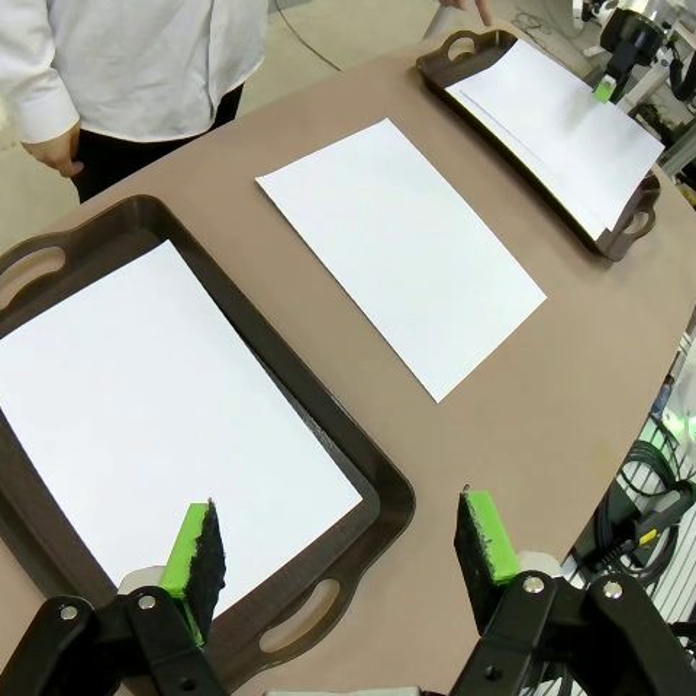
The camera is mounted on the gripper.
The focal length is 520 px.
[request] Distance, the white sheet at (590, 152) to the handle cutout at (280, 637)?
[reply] 0.788m.
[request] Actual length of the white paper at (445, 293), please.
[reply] 0.293m.
